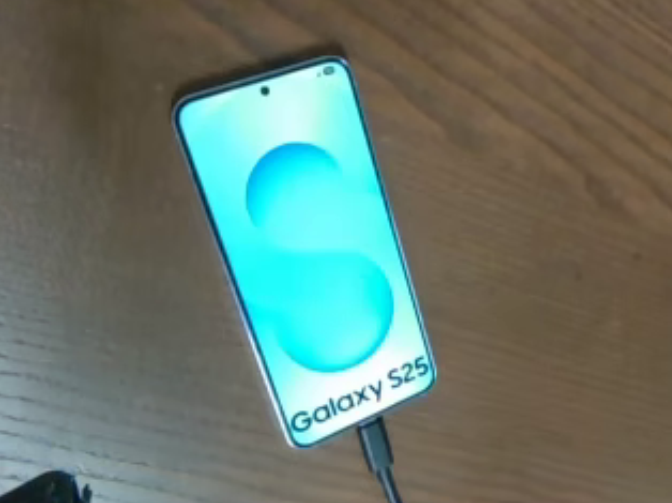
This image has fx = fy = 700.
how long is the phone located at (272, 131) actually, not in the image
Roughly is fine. I'd guess 15 centimetres.
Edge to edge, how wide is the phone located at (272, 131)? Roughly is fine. Looks like 7 centimetres.
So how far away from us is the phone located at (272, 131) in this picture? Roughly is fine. Close to 26 centimetres.
